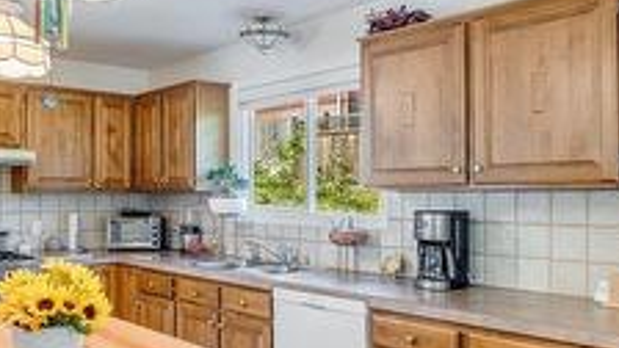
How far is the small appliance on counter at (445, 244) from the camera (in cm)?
293.2
